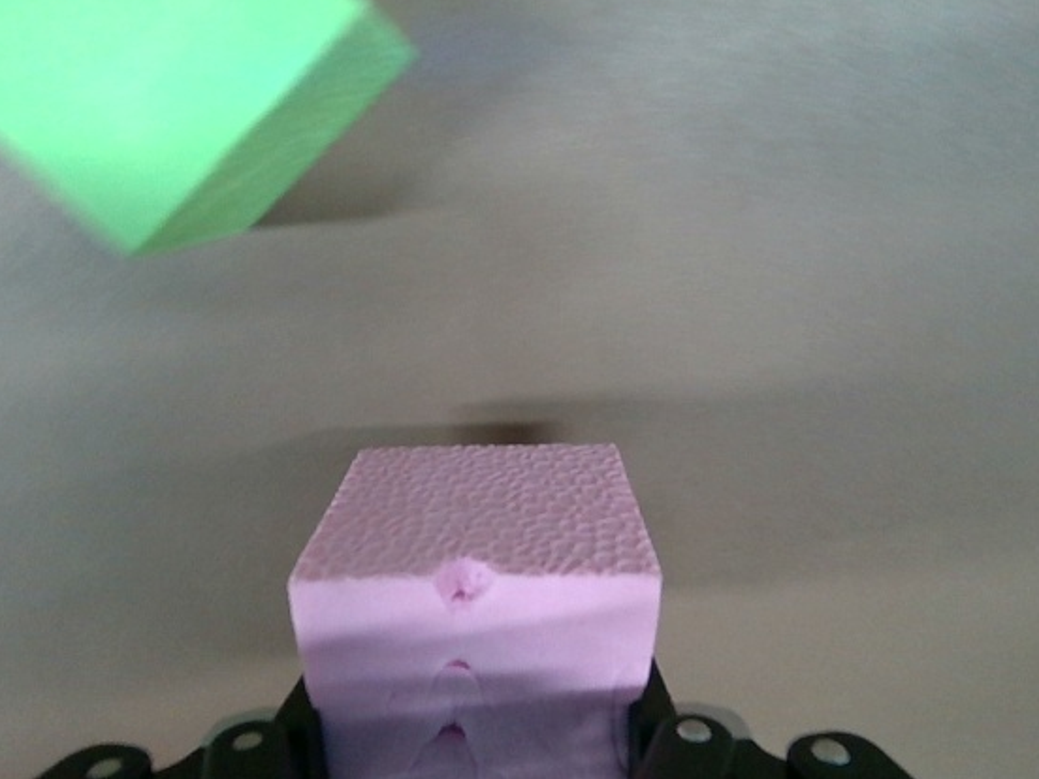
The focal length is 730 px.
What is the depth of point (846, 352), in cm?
19.8
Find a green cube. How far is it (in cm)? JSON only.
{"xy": [168, 79], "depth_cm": 11.6}
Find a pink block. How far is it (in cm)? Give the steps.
Pixel: (475, 588)
Edge pixels: (298, 645), (654, 642)
Apparent size = sqrt((654 - 298)^2 + (645 - 642)^2) = 356 px
Real size: about 5.7 cm
Depth = focal length * real size / apparent size = 730 * 5.7 / 356 = 11.7 cm
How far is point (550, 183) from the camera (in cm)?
18.3
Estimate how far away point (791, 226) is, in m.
0.187
